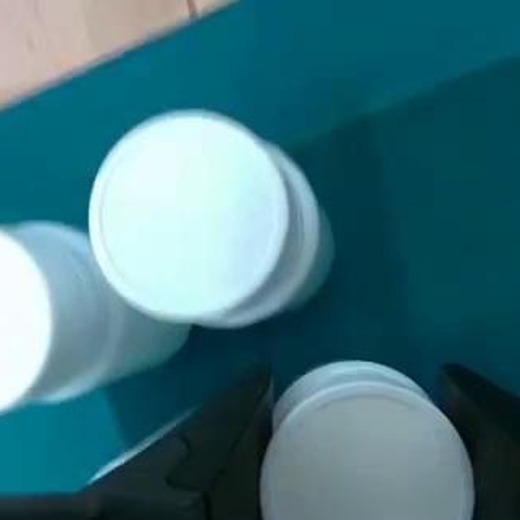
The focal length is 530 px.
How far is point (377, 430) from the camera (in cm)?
8.5
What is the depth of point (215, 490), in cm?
6.4
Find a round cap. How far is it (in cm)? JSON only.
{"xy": [281, 486], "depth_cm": 8.5}
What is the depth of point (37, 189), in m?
0.107
